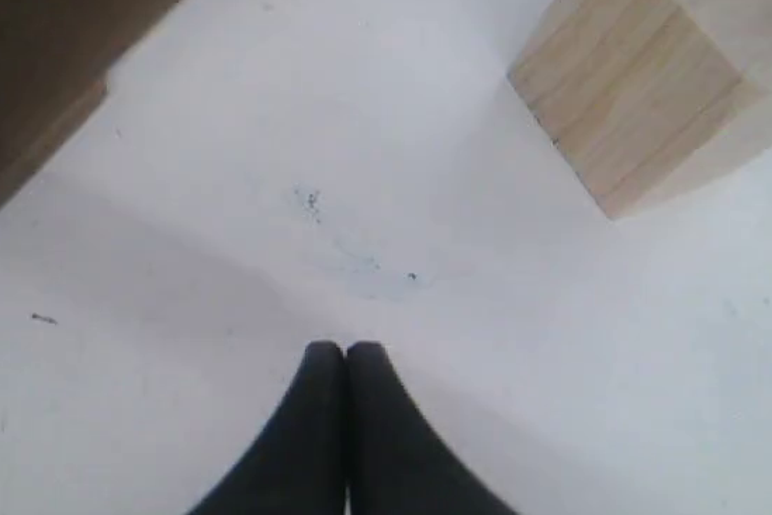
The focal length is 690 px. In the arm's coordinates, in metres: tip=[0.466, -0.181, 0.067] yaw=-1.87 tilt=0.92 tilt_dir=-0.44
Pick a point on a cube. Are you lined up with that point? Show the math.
Cube: pixel (667, 49)
Where the gripper would land if lowered straight down: (304, 450)
Error right in the picture ≈ 0.079 m
Error up in the picture ≈ 0.087 m
Picture right, in the arm's axes = (cos(yaw), sin(yaw)) = (cos(-1.87), sin(-1.87)) = (-0.295, -0.956)
Picture up, in the arm's axes = (-sin(yaw), cos(yaw)) = (0.956, -0.295)
Move = error right × picture right + error up × picture up = 0.079 × (-0.295, -0.956) + 0.087 × (0.956, -0.295) = (0.060, -0.101) m
New position = tip + move = (0.466, -0.181) + (0.060, -0.101) = (0.526, -0.282) m
Distance to move = √(0.060² + (-0.101)²) = 0.117 m
Lined up (within 0.02 m)? 0.117 ≥ 0.02, so no
